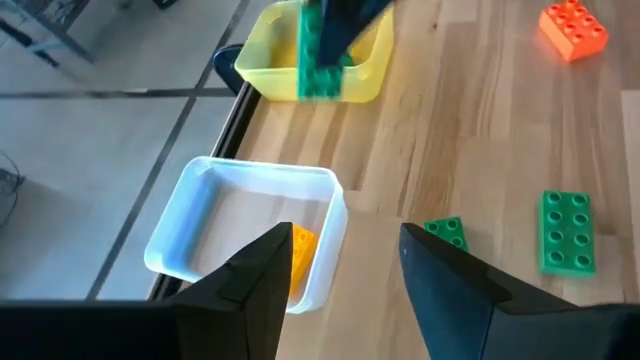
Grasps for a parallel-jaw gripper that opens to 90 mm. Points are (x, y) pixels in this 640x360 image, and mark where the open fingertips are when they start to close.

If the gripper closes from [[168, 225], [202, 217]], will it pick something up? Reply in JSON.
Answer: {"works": true}

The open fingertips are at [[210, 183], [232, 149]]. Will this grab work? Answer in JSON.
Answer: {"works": false, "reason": "off_balance"}

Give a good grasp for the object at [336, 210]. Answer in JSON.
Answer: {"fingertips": [[257, 198], [274, 158]]}

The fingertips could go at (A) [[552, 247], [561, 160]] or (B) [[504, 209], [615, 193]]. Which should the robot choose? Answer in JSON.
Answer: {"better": "B", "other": "finger_hits_object"}

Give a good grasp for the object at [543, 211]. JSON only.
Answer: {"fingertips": [[521, 231], [605, 241]]}

